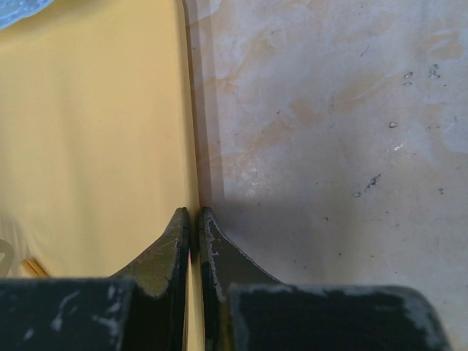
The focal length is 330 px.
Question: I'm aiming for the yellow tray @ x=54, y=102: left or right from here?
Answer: Left.

